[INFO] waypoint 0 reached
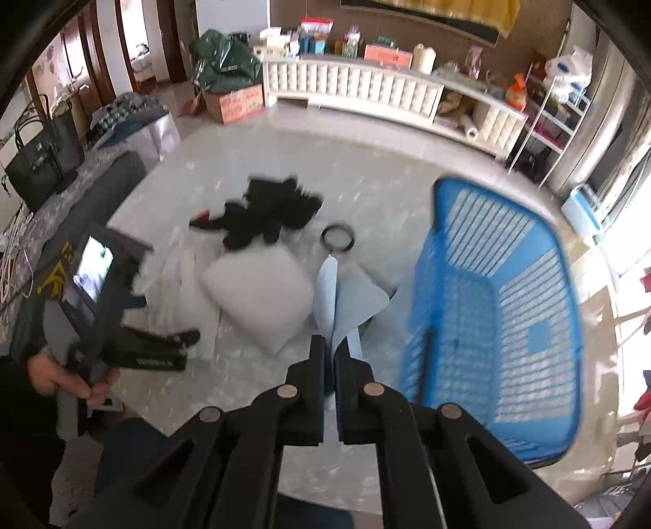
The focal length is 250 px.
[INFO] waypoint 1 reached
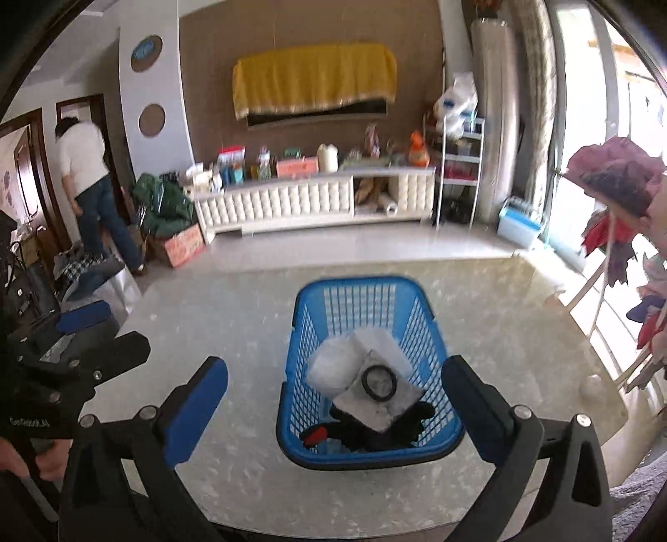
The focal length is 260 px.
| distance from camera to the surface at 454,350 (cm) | 41 |
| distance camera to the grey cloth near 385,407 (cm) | 26 |
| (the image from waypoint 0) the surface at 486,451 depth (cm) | 4 |
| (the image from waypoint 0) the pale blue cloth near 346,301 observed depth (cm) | 13 |
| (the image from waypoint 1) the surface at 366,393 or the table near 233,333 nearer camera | surface at 366,393 |
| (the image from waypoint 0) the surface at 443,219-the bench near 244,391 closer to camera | surface at 443,219 |
